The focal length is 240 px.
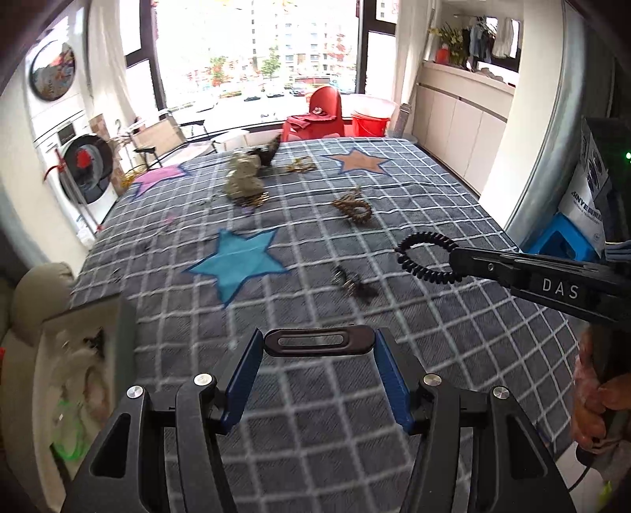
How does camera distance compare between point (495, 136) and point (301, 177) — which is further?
point (495, 136)

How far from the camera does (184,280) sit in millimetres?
269

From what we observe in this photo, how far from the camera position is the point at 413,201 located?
1.240 ft

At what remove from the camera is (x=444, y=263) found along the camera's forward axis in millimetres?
287

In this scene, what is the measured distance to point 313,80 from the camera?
5.332 feet

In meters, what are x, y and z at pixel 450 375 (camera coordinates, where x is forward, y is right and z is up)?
(0.194, 0.128, -0.102)

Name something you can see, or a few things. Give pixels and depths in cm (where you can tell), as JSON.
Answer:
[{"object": "washing machine", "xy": [85, 166]}, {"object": "grey checked blanket", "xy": [394, 316], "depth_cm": 24.0}, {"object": "cream pouch", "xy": [243, 182], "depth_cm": 36.3}, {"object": "brown beaded bracelet", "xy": [355, 207]}, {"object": "open box", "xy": [79, 387]}, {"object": "gold chain", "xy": [300, 166]}]

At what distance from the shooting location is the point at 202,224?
33.9 centimetres

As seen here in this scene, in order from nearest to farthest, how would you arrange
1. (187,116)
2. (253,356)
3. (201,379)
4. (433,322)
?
(201,379)
(253,356)
(433,322)
(187,116)

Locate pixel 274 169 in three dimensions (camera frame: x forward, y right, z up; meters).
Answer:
(0.447, -0.086, 0.197)

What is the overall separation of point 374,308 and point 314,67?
2169 mm

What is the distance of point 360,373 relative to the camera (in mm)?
203

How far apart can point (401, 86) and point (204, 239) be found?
2.155 meters

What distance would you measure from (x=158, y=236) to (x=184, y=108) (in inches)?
78.40

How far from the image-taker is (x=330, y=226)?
1.085 feet

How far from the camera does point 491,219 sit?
0.359 m

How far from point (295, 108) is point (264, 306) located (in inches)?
84.67

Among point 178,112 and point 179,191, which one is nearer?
point 179,191
